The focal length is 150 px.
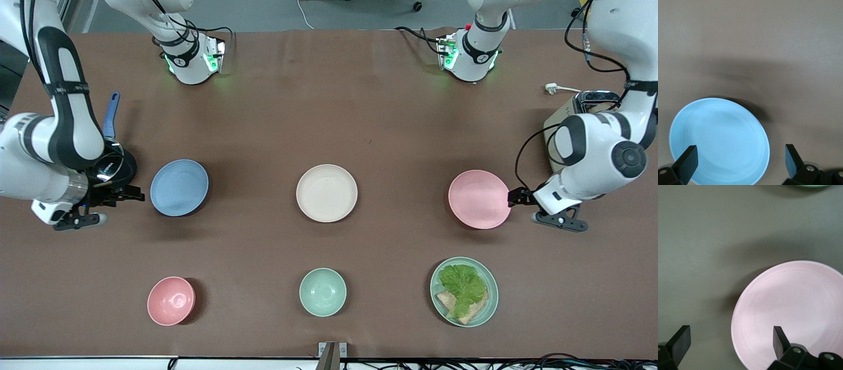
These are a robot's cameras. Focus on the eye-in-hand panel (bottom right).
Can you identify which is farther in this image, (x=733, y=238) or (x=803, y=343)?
(x=803, y=343)

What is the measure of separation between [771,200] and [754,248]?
2.86 inches

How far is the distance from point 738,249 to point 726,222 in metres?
0.042

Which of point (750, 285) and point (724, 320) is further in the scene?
point (724, 320)

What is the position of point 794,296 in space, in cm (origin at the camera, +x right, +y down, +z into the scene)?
(6.9, 3.0, 24.1)

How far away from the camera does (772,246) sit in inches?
9.04

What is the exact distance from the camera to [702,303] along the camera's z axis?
23.2 centimetres

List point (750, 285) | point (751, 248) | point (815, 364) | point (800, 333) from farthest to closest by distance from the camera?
point (800, 333), point (751, 248), point (750, 285), point (815, 364)

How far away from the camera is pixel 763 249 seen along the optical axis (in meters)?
0.229

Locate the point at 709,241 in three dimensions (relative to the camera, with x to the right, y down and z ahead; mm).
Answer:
(-61, -53, 219)

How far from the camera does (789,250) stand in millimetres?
233

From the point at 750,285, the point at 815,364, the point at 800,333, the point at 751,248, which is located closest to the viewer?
the point at 815,364

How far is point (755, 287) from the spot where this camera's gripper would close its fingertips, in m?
0.084

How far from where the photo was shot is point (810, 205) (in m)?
0.226

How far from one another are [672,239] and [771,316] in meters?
0.192

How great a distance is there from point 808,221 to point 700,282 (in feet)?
0.616

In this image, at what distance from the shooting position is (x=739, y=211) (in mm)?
217

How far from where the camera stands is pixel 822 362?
96 millimetres

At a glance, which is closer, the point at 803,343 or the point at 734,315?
the point at 734,315

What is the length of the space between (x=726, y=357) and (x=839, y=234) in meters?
0.270

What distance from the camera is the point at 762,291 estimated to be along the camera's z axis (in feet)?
0.759

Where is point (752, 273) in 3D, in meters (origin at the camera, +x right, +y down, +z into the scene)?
(0.004, -0.006, 0.233)

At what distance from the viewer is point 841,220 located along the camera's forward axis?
23.4 cm

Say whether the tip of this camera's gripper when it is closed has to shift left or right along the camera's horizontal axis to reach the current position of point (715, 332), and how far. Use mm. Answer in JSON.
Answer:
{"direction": "left", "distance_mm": 37}

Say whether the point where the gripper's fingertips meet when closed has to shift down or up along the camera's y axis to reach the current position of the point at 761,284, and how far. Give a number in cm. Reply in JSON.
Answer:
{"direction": "up", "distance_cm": 5.3}

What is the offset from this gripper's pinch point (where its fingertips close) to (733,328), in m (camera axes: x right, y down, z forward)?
(-0.005, 0.011, 0.056)

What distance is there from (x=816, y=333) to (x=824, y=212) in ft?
0.627
